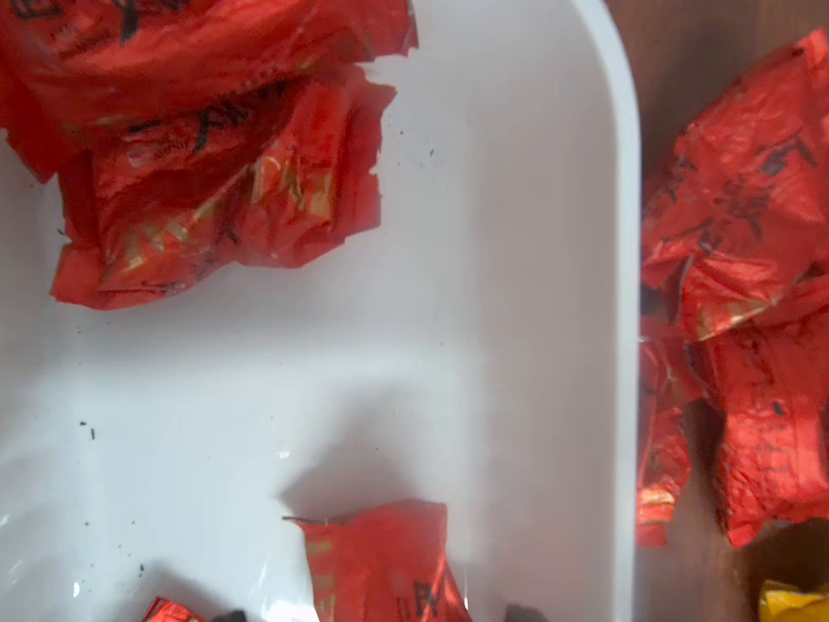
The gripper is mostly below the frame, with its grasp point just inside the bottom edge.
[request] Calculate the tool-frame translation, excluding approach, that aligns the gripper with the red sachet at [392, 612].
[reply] right 0.003 m, down 0.042 m
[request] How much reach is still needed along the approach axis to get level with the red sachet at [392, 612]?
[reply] 0.032 m
